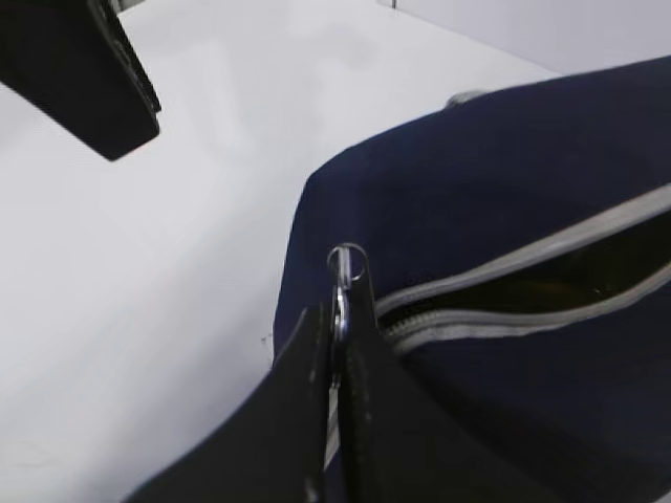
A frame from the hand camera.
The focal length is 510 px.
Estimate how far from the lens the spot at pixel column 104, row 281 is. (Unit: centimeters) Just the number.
38.3
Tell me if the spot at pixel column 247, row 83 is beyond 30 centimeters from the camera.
yes
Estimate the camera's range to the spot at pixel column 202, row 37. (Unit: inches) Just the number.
23.7
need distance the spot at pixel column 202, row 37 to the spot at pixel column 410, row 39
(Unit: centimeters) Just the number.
24.0
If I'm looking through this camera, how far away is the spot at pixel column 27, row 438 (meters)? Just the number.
0.315
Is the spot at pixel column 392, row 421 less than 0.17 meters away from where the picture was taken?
yes
